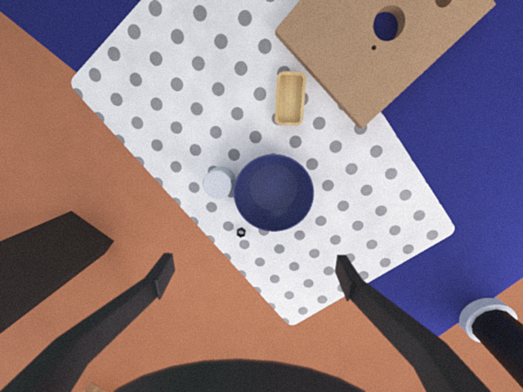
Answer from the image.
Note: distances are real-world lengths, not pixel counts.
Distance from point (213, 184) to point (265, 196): 9cm
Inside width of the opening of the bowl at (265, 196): 12cm
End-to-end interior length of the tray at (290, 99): 7cm
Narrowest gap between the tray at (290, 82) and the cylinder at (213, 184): 11cm
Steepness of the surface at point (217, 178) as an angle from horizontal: 0 degrees
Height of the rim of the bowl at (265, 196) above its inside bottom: 4cm
